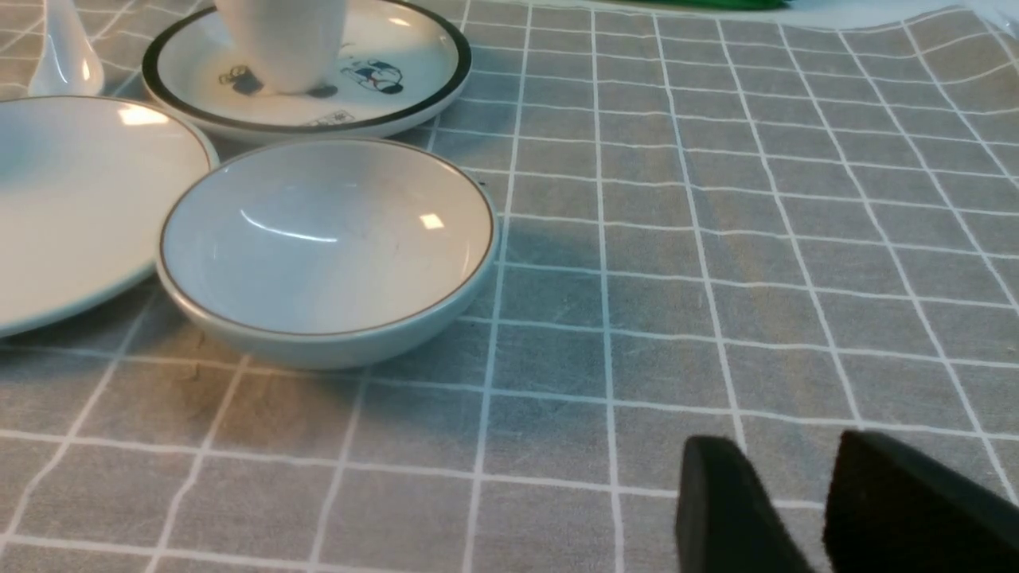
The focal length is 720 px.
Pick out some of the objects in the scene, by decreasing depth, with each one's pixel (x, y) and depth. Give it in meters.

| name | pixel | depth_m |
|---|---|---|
| white plate with black rim | [399, 64] | 0.444 |
| white ceramic spoon | [68, 64] | 0.418 |
| white cup | [290, 46] | 0.398 |
| white plate | [88, 185] | 0.332 |
| white bowl | [318, 253] | 0.300 |

